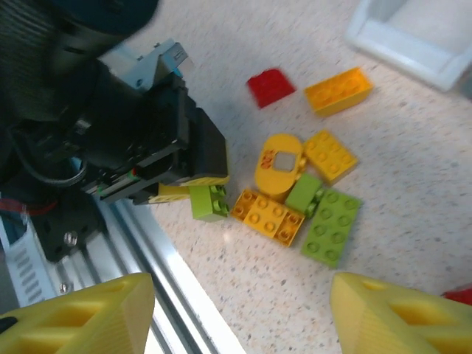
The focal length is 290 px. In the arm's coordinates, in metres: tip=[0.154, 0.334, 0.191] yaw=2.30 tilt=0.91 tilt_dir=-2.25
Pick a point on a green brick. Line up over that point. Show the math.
Green brick: at (338, 208)
Spot straight below the gripper: (282, 304)
Offset right in the picture ≈ 0.055 m
Offset up in the picture ≈ 0.077 m
Picture right, in the arm's axes = (cos(yaw), sin(yaw)) = (cos(2.30), sin(2.30)) = (-0.666, 0.746)
Picture up, in the arm's axes = (-sin(yaw), cos(yaw)) = (-0.746, -0.666)
Move = offset right · picture right + offset up · picture up = 0.055 · (-0.666, 0.746) + 0.077 · (-0.746, -0.666) = (-0.094, -0.010) m
Target = tip + move = (0.154, 0.334) + (-0.094, -0.010) = (0.060, 0.324) m
Distance to move = √((-0.094)² + (-0.010)²) = 0.095 m
Lined up before moving (within 0.02 m)? 0.095 ≥ 0.02, so no
